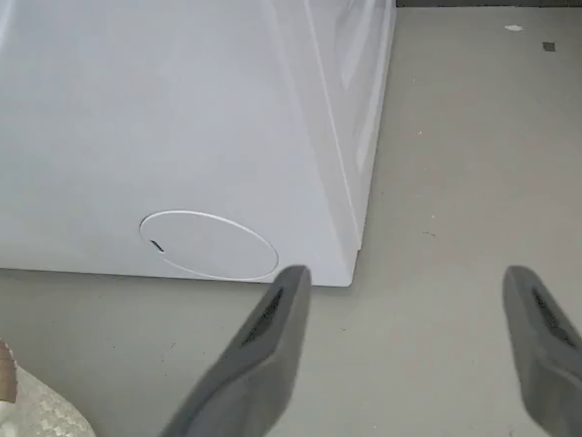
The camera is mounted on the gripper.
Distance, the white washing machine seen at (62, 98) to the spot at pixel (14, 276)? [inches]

13.8

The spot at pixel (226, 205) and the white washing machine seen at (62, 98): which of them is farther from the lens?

spot at pixel (226, 205)

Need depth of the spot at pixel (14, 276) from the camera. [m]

0.598

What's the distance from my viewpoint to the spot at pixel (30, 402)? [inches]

13.2

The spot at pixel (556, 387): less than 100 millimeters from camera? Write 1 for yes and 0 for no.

1

